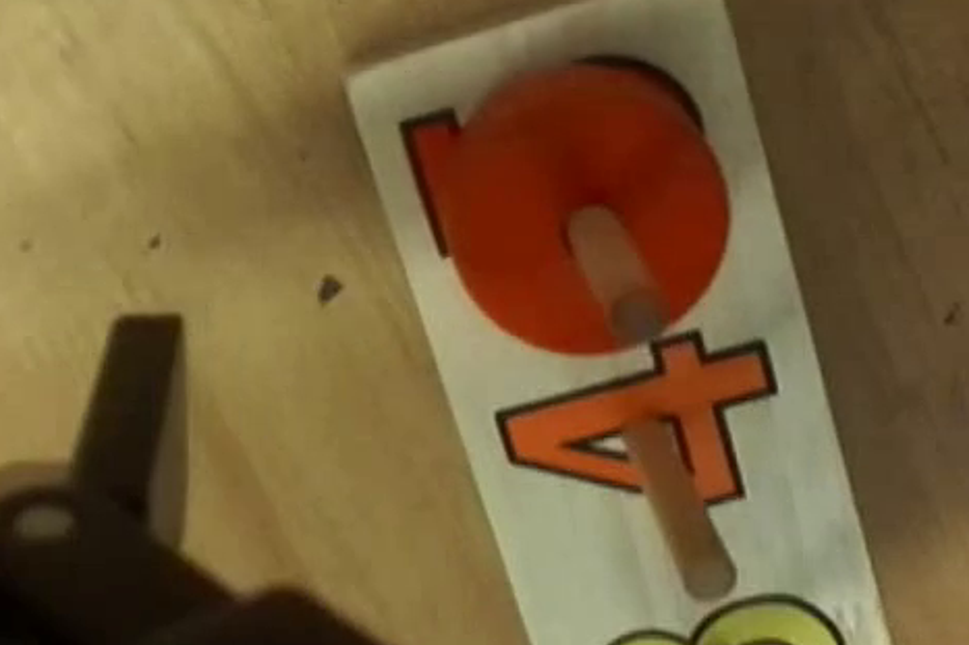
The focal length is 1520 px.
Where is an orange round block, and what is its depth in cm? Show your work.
Position in the image: (577, 139)
Endpoints: (457, 268), (708, 143)
Apparent size = √((708 − 457)² + (268 − 143)²) = 280 px
Physical size ≈ 3.8 cm
Distance = focal length × physical size ÷ apparent size = 1520 × 3.8 ÷ 280 = 20.6 cm
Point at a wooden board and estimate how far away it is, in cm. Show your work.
Position in the image: (613, 617)
Endpoints: (527, 16), (712, 644)
Apparent size = √((712 − 527)² + (644 − 16)²) = 655 px
Physical size ≈ 10.4 cm
Distance = focal length × physical size ÷ apparent size = 1520 × 10.4 ÷ 655 = 24.1 cm
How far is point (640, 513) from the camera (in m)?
0.23
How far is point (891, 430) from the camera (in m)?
0.24
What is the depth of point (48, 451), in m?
0.24
